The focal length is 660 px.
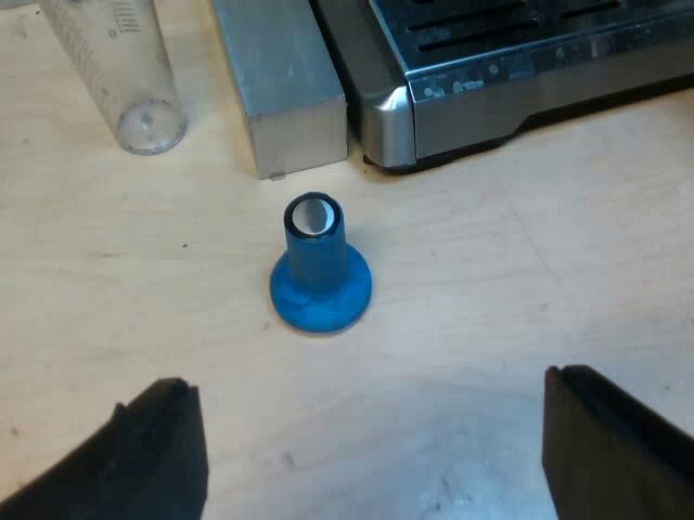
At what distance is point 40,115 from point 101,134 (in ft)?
0.135

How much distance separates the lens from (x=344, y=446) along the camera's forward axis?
0.969 feet

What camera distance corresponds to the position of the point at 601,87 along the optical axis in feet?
1.172

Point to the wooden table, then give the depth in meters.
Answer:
[130, 304], 0.331 meters

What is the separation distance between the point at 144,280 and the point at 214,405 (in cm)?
7.9

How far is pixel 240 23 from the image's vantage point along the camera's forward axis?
1.160ft

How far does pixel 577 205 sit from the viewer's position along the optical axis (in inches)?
14.11

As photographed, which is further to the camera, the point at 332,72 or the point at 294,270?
the point at 332,72

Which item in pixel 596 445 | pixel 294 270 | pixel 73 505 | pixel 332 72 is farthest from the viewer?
pixel 332 72

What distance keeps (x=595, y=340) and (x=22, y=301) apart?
28.4 cm

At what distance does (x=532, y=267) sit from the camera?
0.340 m

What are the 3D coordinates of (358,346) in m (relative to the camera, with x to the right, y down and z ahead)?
(0.001, 0.034, 0.319)

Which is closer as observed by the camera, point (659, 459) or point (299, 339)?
point (659, 459)

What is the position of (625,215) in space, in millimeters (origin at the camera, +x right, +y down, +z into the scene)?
(144, -33, 355)

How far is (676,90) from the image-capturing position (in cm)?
39.6

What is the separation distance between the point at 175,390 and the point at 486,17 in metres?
0.305

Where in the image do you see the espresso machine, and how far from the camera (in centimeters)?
[521, 77], 33.5 centimeters

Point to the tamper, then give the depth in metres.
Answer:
(320,280), 0.295 metres

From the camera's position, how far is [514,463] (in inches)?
11.49

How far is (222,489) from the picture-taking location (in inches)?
11.29

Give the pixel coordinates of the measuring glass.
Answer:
(119, 65)
